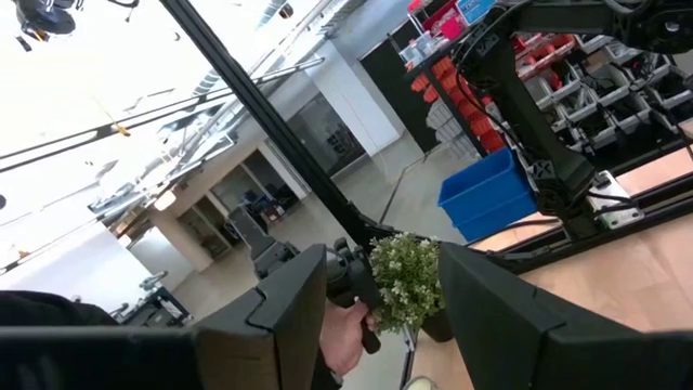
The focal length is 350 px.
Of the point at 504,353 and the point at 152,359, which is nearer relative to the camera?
the point at 152,359

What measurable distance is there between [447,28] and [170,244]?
195.16 inches

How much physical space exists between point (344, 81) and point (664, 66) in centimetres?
410.6

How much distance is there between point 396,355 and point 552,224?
417mm

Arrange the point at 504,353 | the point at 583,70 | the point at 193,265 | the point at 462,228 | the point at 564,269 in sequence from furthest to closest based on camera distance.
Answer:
the point at 193,265
the point at 462,228
the point at 583,70
the point at 564,269
the point at 504,353

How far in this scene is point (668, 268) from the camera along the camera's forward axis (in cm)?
48.5

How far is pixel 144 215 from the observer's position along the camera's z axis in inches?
209.05

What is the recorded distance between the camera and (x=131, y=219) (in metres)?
5.223

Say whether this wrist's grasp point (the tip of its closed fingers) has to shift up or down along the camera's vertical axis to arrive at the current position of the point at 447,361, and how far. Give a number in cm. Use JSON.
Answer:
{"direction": "down", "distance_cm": 26.9}

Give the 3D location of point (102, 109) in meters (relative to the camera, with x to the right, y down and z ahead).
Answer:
(-2.599, -0.923, 3.655)

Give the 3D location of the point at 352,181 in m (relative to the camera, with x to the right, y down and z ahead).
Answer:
(0.069, -0.257, 5.691)

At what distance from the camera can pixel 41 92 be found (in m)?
3.005

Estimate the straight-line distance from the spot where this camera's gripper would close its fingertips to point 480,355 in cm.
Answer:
4.0

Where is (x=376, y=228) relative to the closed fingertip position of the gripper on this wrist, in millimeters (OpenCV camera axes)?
(47, 45, 610)

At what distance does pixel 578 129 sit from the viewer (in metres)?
2.001

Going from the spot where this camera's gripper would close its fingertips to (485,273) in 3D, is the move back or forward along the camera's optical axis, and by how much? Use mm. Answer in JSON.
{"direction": "back", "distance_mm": 28}

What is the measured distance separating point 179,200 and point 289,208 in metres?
1.727

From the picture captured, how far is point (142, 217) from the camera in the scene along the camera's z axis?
5294 millimetres

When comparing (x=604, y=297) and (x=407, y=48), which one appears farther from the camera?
(x=407, y=48)

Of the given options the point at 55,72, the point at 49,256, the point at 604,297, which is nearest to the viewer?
the point at 604,297

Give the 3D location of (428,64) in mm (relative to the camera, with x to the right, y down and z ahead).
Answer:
(590, -978, 2565)

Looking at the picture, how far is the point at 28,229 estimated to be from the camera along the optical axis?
441.0 centimetres

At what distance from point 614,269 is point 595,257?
4.6cm

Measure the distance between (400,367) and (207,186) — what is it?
5.417 meters

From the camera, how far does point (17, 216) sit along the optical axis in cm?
414.2

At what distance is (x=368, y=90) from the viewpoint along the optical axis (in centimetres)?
530.0

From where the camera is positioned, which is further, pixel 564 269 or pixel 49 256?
pixel 49 256
